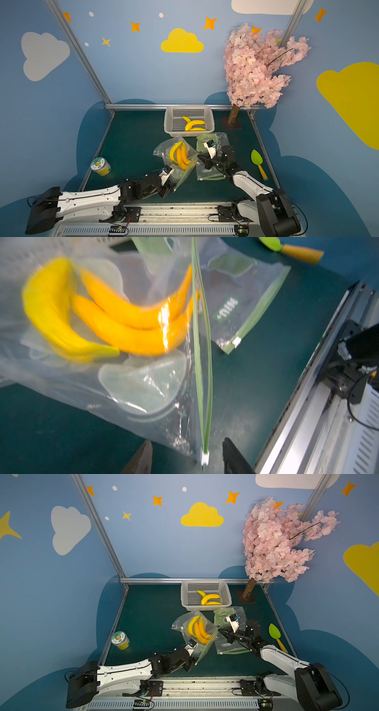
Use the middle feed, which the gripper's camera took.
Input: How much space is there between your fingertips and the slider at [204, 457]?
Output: 9 centimeters
